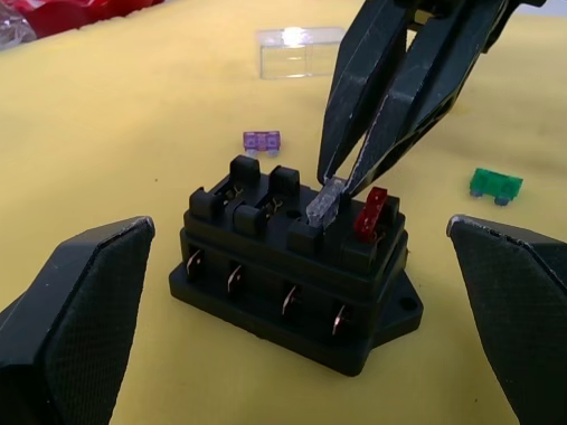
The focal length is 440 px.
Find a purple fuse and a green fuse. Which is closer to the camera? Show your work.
Purple fuse: pixel (262, 140), depth ≈ 22.5 cm
Green fuse: pixel (494, 183), depth ≈ 18.5 cm
Compare the depths: 18.5 < 22.5
Answer: green fuse
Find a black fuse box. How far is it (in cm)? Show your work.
Location: (287, 270)
Edges: (180, 233), (419, 299)
Size in pixels = √((419 − 180)² + (299 − 233)²) = 248 px
Real size ≈ 7.7 cm
Depth = focal length × real size / size in pixels = 440 × 7.7 / 248 = 13.7 cm
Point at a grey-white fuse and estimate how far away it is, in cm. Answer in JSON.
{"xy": [325, 202], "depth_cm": 13.0}
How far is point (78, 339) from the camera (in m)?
0.064
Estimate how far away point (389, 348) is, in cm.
12.8
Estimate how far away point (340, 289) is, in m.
0.119
